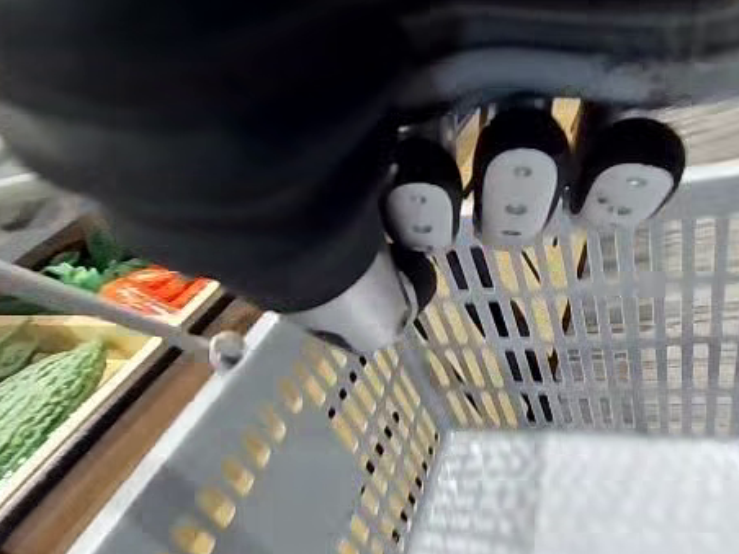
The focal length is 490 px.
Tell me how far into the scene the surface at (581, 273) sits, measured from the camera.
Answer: about 11.0 inches
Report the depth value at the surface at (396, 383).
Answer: about 13.5 inches
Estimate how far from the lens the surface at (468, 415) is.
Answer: about 14.6 inches
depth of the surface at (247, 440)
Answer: about 9.1 inches
